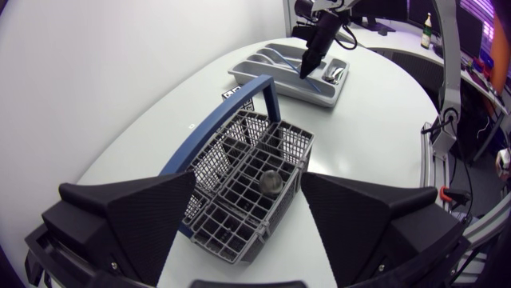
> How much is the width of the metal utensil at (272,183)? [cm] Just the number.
2.9
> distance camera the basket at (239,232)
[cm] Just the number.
19.9
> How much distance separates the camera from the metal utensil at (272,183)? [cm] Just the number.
19.9
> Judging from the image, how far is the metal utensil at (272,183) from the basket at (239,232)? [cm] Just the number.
7.6
